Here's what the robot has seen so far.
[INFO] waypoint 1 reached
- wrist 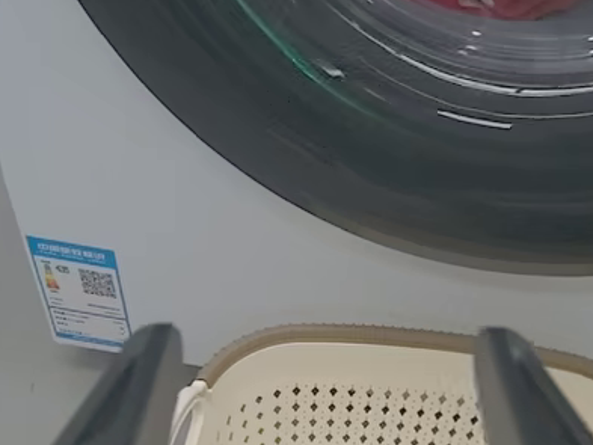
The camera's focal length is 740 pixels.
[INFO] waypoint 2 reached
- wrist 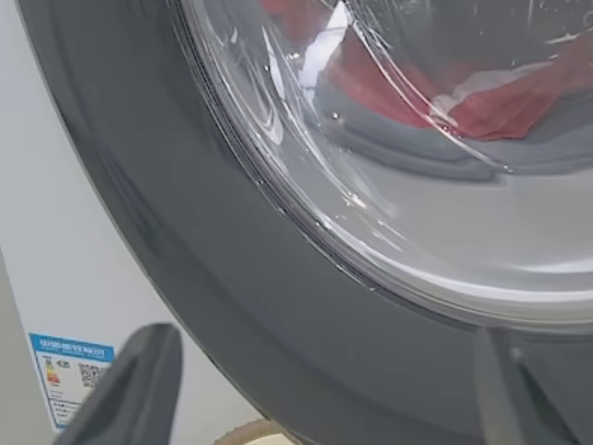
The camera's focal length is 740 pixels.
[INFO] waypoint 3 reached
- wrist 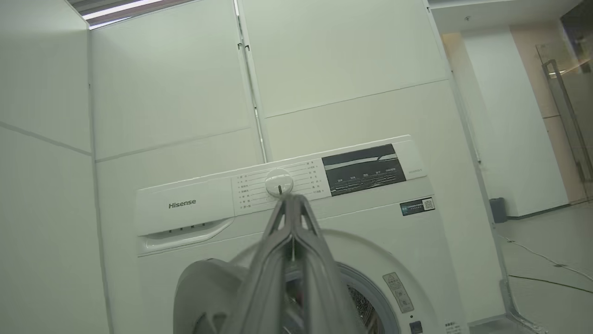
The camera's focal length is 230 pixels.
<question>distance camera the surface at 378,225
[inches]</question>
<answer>15.6 inches</answer>
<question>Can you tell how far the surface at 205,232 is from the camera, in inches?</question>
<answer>15.3 inches</answer>
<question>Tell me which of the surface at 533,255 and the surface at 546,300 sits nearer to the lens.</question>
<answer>the surface at 546,300</answer>
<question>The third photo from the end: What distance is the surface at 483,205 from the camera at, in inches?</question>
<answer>14.3 inches</answer>
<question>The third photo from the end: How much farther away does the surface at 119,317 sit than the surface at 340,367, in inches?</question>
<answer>3.3 inches</answer>
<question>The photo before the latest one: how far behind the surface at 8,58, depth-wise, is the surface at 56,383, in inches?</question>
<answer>5.8 inches</answer>
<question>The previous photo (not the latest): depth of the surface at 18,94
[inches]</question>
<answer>16.8 inches</answer>
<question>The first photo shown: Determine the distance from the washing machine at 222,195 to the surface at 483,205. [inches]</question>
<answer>6.7 inches</answer>
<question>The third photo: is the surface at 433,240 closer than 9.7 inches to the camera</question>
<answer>no</answer>
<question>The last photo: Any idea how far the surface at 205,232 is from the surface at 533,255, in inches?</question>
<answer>85.3 inches</answer>
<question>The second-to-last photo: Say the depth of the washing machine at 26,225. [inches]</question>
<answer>19.2 inches</answer>
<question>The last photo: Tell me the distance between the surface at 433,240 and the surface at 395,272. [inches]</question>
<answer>3.5 inches</answer>
